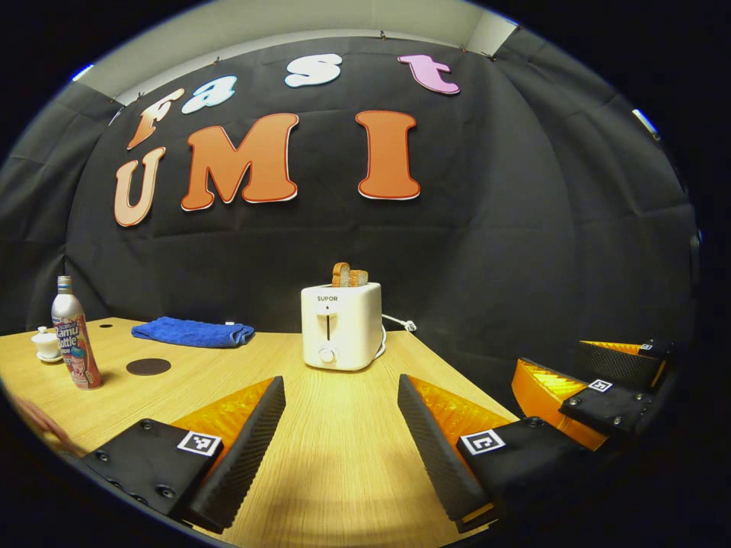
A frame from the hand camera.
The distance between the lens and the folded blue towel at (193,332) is 48 cm.
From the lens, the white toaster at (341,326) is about 38 cm away.
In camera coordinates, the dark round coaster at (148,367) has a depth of 28 cm.
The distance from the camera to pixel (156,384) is 23 cm.
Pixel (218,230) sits 56 cm from the camera.
